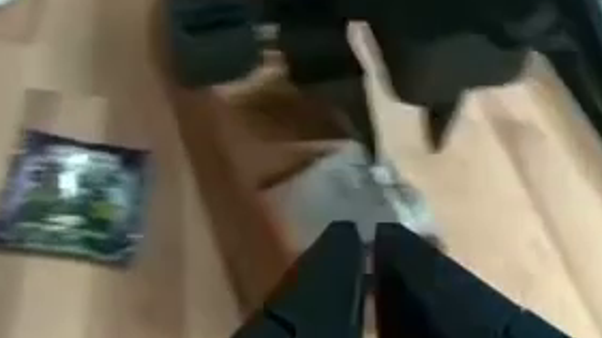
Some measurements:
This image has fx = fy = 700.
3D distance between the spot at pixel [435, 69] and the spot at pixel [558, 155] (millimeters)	310
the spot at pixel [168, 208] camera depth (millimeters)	357
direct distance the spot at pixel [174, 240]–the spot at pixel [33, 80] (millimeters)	136
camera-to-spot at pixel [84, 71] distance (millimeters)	416
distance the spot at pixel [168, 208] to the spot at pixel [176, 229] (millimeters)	14
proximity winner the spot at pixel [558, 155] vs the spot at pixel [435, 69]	spot at pixel [435, 69]
